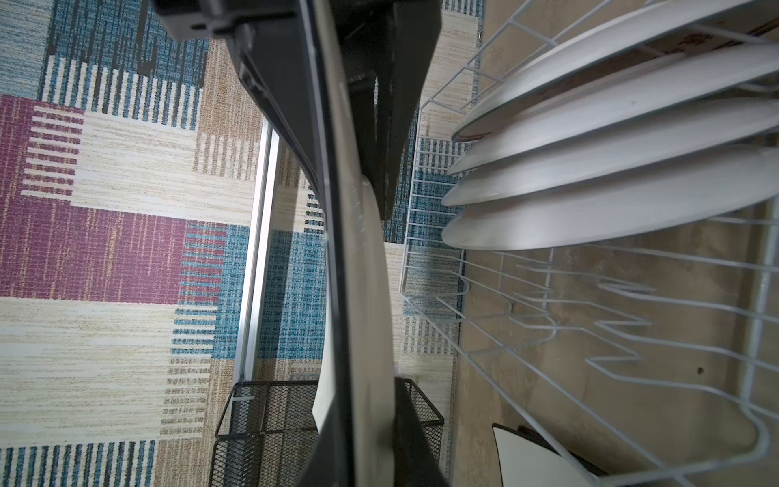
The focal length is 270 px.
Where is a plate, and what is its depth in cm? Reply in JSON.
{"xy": [683, 190], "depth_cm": 11.8}
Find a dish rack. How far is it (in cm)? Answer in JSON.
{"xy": [585, 291], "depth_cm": 28.4}
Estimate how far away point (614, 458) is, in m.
0.24
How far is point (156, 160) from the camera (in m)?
0.45
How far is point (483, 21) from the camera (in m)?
0.58
